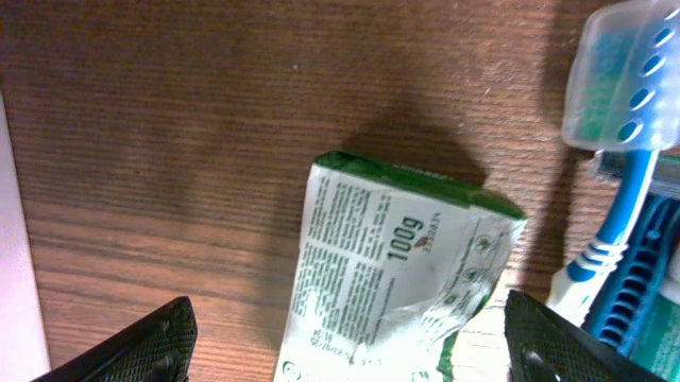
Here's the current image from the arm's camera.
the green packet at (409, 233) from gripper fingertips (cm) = 3.2
